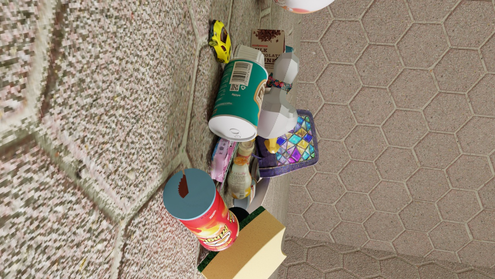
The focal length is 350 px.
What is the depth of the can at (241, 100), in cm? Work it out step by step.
Opposite edges: (245, 59), (230, 140)
Actual span across the view ≈ 17.2 cm
Span in pixels = √((245 - 230)² + (140 - 59)²) = 82 px
Distance = focal length · actual span / span in pixels = 350 · 17.2 / 82 = 73.4 cm
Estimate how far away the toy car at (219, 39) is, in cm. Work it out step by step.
Opposite edges: (221, 22), (217, 61)
Actual span across the view ≈ 7.8 cm
Span in pixels = √((221 - 217)² + (61 - 22)²) = 39 px
Distance = focal length · actual span / span in pixels = 350 · 7.8 / 39 = 70.0 cm
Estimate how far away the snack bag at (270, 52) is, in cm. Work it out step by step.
Opposite edges: (269, 29), (269, 75)
Actual span across the view ≈ 13.9 cm
Span in pixels = 75 - 29 = 46 px
Distance = focal length · actual span / span in pixels = 350 · 13.9 / 46 = 105.8 cm
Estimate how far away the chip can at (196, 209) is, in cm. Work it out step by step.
Opposite edges: (171, 176), (235, 240)
Actual span across the view ≈ 15.8 cm
Span in pixels = √((235 - 171)² + (240 - 176)²) = 91 px
Distance = focal length · actual span / span in pixels = 350 · 15.8 / 91 = 60.8 cm
